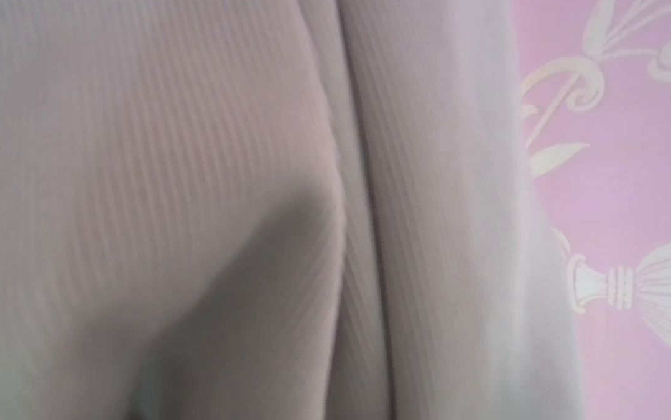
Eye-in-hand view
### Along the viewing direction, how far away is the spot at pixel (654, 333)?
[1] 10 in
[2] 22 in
1

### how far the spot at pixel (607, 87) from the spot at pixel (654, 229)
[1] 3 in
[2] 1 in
1

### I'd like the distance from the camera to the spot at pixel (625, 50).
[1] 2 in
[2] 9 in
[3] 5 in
2

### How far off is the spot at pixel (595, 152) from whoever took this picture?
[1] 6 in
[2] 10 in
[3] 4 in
2

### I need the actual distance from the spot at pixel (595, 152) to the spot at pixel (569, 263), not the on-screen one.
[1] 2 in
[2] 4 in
1

